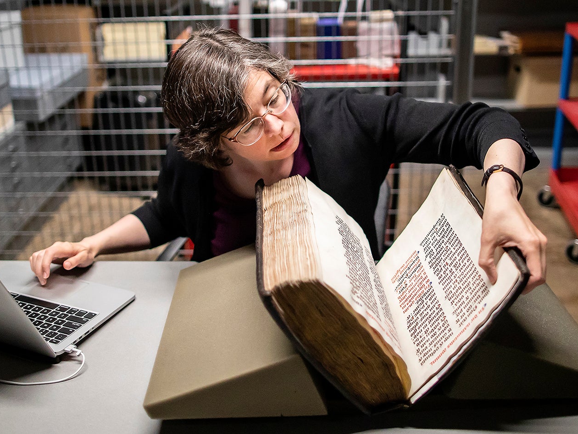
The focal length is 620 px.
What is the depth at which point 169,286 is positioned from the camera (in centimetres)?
109

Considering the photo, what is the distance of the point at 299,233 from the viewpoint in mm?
732

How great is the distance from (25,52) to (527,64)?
2584 millimetres

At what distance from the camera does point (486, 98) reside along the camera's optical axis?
3783 millimetres

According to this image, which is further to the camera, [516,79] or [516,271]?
[516,79]

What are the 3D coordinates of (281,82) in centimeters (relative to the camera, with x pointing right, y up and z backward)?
(-1, 23, -106)

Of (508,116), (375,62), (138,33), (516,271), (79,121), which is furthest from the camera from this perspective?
(79,121)

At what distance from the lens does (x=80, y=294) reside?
3.42 ft

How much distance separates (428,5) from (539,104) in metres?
1.74

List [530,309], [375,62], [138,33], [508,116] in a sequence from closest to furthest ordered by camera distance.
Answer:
[530,309] < [508,116] < [375,62] < [138,33]

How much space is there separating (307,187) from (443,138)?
352 millimetres

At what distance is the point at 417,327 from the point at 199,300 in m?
0.31

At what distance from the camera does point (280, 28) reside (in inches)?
90.5

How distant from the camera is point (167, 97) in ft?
3.53

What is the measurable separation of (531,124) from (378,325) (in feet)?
11.5

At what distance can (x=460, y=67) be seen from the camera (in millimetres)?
1958

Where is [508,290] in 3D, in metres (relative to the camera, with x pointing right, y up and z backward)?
(0.21, -0.07, -0.60)

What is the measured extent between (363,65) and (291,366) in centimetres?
182

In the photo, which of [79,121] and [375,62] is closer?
[375,62]

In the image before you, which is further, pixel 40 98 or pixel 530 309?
pixel 40 98

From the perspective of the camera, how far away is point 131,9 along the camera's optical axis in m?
3.41

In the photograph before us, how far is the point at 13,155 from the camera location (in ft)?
8.88

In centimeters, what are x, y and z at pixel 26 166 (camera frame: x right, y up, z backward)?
(-125, 24, -289)
